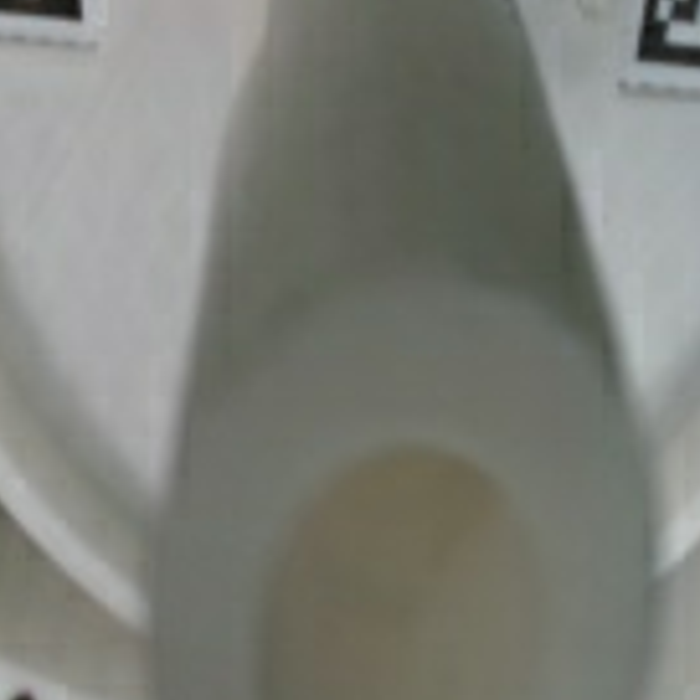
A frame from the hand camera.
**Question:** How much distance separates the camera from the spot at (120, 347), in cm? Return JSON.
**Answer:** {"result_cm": 17.7}

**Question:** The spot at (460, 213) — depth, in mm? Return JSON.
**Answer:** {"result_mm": 64}

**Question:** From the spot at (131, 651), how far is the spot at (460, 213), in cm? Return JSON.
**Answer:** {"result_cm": 13.9}

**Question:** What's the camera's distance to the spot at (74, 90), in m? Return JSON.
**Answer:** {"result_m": 0.157}

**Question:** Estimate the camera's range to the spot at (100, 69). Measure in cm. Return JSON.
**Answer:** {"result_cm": 15.6}

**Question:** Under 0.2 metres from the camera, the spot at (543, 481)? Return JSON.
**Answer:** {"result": true}

